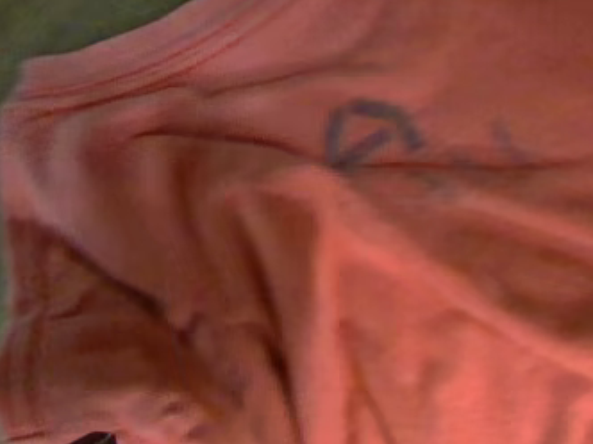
From the lens, the spot at x=183, y=152 is about 23cm away.
The real-world distance between the spot at x=279, y=230 and the spot at x=356, y=432 is approximately 8cm.
The spot at x=333, y=409 sits 21cm from the camera.
Along the camera's viewing axis, the spot at x=484, y=218 is 20cm out.
